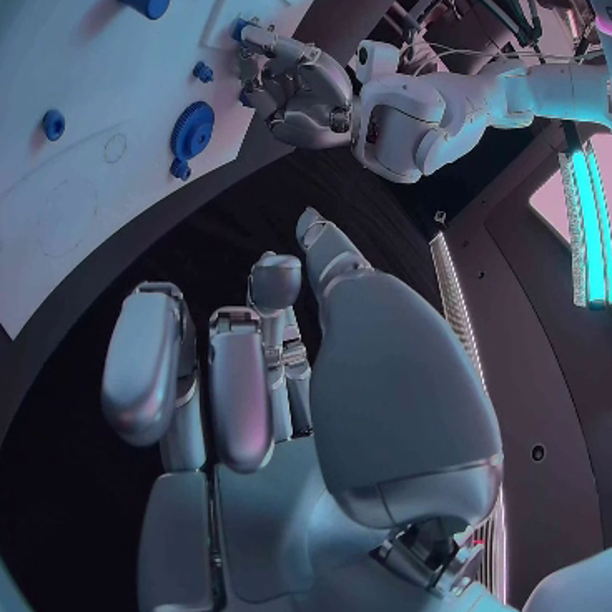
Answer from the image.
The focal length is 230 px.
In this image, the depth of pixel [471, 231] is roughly 78.6 in.
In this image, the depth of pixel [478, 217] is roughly 78.4 in.
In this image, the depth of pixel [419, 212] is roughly 107.0 in.
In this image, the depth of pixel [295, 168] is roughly 52.8 in.
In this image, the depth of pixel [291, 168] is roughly 51.5 in.
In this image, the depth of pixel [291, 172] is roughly 51.0 in.
